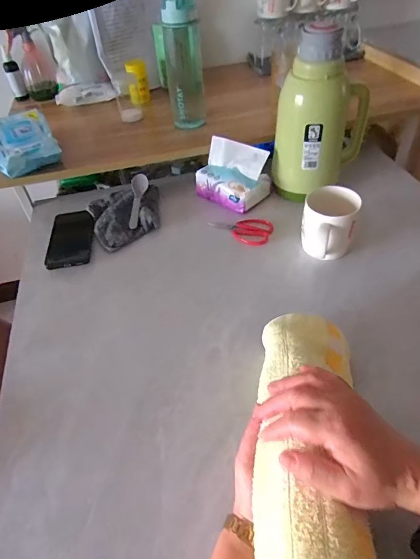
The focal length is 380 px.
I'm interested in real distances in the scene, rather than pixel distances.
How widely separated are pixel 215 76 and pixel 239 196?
1.749 ft

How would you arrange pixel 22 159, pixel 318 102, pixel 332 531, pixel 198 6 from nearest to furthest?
pixel 332 531
pixel 318 102
pixel 22 159
pixel 198 6

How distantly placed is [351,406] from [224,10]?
107.7 cm

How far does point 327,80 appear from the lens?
1.970ft

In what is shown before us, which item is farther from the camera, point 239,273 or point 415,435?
point 239,273

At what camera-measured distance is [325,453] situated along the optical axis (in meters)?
0.305

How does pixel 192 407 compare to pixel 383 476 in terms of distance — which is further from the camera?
pixel 192 407

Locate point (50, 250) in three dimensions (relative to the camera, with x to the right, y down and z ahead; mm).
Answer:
(-288, -53, 688)

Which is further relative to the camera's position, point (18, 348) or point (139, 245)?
point (139, 245)

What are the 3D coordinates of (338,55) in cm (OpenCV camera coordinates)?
(19.5, -34.2, 58.5)

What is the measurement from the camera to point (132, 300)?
60.7 centimetres

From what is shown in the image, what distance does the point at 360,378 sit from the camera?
49.7 centimetres

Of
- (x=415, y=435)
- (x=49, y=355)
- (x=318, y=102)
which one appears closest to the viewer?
(x=415, y=435)

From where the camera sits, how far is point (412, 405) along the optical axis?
0.464m

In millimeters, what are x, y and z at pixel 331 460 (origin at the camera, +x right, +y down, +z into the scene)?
(95, 141, 301)

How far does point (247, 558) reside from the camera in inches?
12.60

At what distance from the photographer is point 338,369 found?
0.430 meters

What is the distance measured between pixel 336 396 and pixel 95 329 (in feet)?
1.197

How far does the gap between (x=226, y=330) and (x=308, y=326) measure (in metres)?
0.132

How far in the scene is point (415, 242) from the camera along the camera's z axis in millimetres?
642

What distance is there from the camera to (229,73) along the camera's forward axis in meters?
1.050

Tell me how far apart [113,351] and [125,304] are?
0.088m

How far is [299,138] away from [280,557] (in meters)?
0.602
